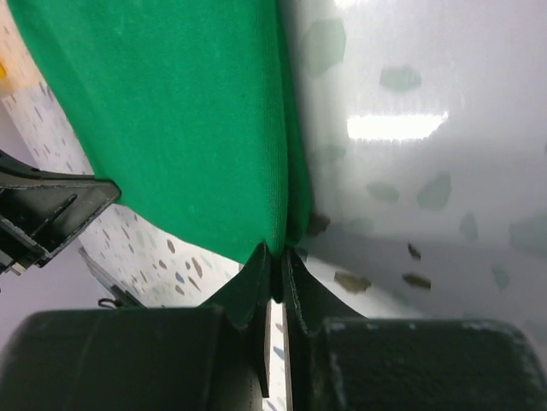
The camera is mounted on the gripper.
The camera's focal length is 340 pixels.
Please estimate how far pixel 406,226 lies from pixel 192,161. In millimeters, please. Tell me briefly.
Answer: Somewhere around 111 millimeters.
Camera distance of pixel 192,161? In millimeters, please. Tell me briefly.
Answer: About 172 millimeters.
Pixel 20,232: how much farther than pixel 96,110? In millimeters, please. Tell me briefly.
Answer: Estimated 45 millimeters.
Determine whether pixel 191,189 or pixel 126,199 is closer to the camera. Answer in a sentence.
Answer: Pixel 191,189 is nearer the lens.
is pixel 406,226 closer than 200 millimeters to the camera
Return a boolean.
Answer: True
